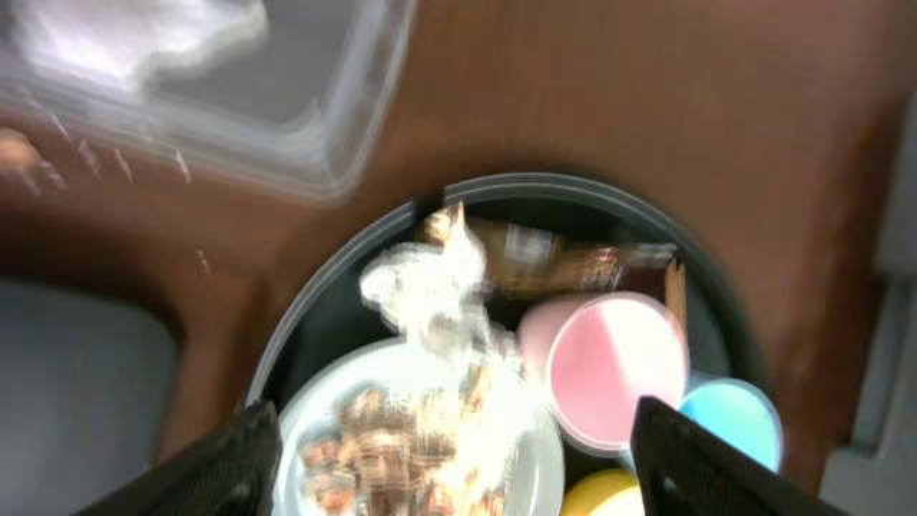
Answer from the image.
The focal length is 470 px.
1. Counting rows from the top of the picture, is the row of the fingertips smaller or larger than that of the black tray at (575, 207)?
larger
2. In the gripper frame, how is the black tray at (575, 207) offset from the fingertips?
right by 3.0 in; down by 1.3 in; forward by 8.8 in
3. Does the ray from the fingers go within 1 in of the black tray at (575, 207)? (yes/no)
no
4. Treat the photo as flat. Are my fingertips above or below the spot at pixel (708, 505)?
above
